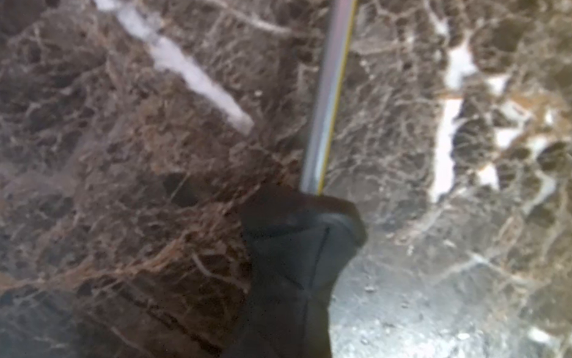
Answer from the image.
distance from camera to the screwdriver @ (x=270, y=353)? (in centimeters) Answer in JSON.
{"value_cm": 8.4}

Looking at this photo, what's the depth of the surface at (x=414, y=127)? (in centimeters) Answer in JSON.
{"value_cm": 11.1}

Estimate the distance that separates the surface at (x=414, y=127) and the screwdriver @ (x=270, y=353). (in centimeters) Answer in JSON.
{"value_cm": 6.4}

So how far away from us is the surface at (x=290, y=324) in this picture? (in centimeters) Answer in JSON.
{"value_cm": 8.5}

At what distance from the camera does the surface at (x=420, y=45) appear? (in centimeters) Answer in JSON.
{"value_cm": 11.0}

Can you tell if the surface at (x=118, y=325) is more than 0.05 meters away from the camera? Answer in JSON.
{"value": true}

